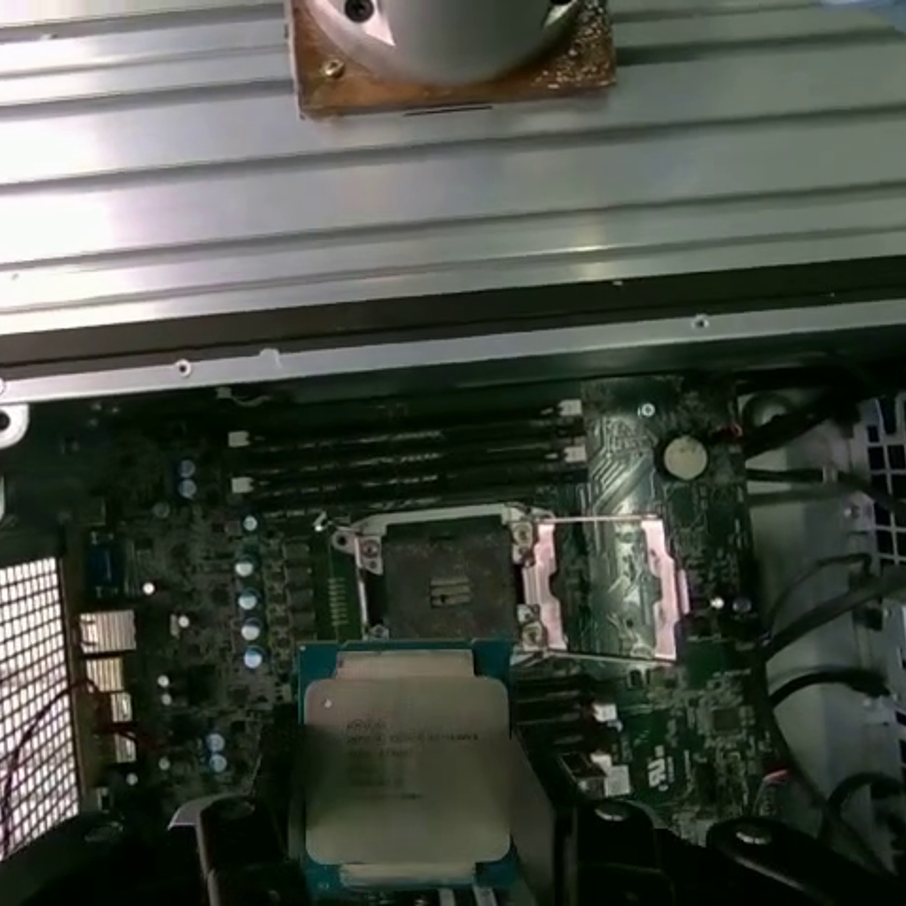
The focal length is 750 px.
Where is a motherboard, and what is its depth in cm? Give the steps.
Location: (565, 520)
Edge pixels: (77, 620), (751, 606)
Span in pixels = sqrt((751 - 77)^2 + (620 - 606)^2) = 674 px
Actual span: about 30.1 cm
Depth = focal length * actual span / span in pixels = 750 * 30.1 / 674 = 33.5 cm
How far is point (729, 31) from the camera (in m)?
0.377
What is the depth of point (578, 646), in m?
0.344
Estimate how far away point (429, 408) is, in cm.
34.4
